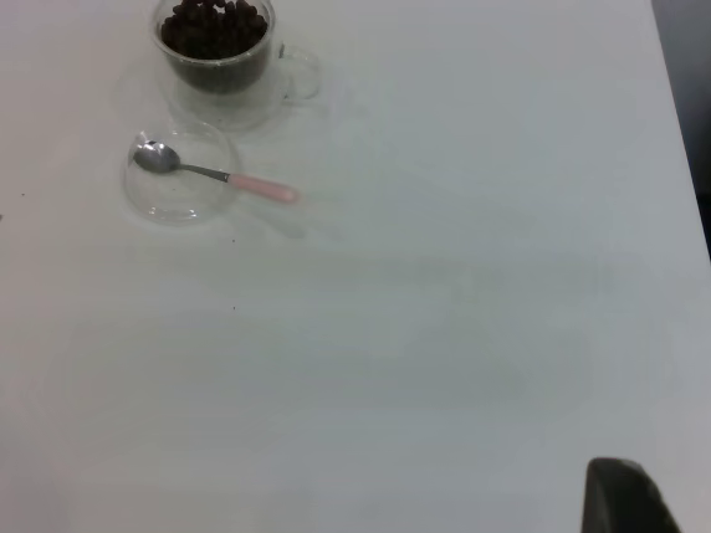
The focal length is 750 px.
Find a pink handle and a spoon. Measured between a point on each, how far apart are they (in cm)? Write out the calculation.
Pink handle: pixel (275, 191), depth ≈ 55.3 cm
Spoon: pixel (153, 155), depth ≈ 56.0 cm
Offset in the image plane ≈ 9.4 cm
Depth offset = 56.0 - 55.3 = 0.7 cm
Total distance = √(offset in the image plane² + depth offset²) = √(9.4² + 0.7²) = 9.4 cm
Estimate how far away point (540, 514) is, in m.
0.46
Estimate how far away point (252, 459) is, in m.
0.46
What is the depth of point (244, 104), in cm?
59.3
